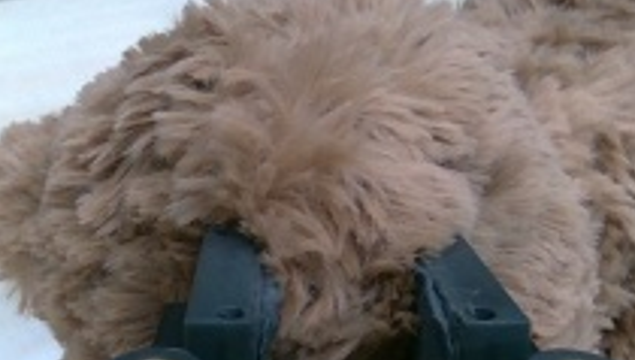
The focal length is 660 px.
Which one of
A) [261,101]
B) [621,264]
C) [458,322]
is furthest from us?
[621,264]

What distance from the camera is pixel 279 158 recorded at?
93mm

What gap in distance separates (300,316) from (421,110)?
0.037 m

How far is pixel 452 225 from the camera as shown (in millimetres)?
95

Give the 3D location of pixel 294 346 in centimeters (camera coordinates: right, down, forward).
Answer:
(-0.3, 2.3, 8.8)

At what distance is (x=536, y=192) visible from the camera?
0.347 feet

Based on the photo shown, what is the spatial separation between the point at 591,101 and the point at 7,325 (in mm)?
199

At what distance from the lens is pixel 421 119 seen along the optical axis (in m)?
0.101

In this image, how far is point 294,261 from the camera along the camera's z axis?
0.089 meters

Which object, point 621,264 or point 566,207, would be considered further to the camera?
point 621,264

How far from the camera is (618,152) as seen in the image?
0.130m

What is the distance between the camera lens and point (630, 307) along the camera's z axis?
13.5 cm

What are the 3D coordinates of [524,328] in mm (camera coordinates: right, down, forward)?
(23, 17, 74)

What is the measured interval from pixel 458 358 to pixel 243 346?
24 mm

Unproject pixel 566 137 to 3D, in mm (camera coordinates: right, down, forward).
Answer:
(48, -8, 133)

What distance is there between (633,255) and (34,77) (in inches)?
11.66

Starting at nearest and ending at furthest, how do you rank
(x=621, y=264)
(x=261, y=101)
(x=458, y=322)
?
(x=458, y=322) < (x=261, y=101) < (x=621, y=264)

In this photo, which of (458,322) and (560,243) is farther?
(560,243)

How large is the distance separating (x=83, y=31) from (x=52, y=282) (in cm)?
30.1

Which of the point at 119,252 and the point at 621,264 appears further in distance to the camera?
the point at 621,264

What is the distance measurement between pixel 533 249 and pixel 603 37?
79 millimetres

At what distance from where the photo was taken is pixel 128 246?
0.097 metres

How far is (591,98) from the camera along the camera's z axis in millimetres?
139
